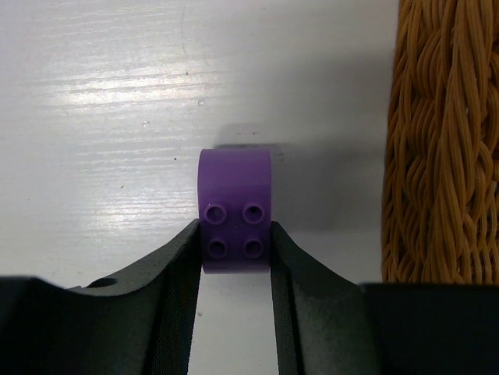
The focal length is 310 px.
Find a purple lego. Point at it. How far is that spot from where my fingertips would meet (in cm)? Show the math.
Where the fingertips would meet: pixel (236, 225), depth ≈ 14.9 cm
Purple lego: pixel (235, 177), depth ≈ 13.0 cm
Ahead = object depth - fingertip depth = 13.0 - 14.9 = -1.9 cm
Right of the fingertips ≈ 0.0 cm
Down from the fingertips ≈ -2.3 cm
Distance = √(ahead² + right² + down²) = √((-1.9)² + 0.0² + (-2.3)²) = 3.0 cm
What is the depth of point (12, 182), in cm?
16.8
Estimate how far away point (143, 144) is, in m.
0.161
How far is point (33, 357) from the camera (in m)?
0.037
